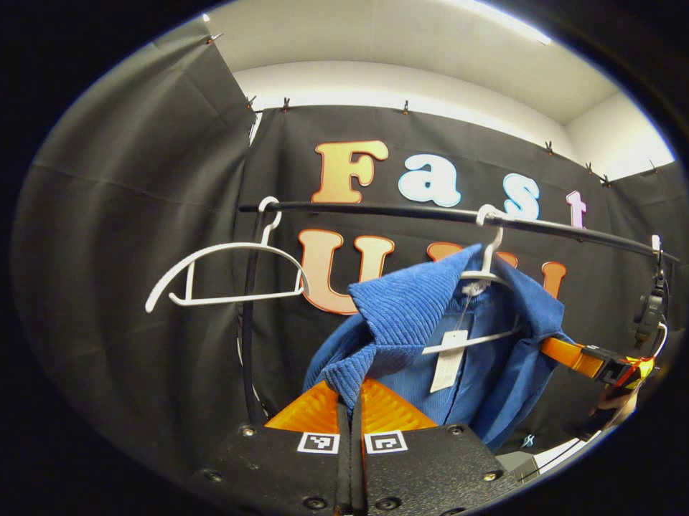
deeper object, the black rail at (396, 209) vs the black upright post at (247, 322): the black upright post
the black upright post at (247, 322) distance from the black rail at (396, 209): 32cm
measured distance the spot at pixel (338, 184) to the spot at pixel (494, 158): 65cm
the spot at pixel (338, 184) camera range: 75cm
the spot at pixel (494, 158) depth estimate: 70cm
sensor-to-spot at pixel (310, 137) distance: 77cm
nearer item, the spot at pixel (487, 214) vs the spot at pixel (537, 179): the spot at pixel (487, 214)
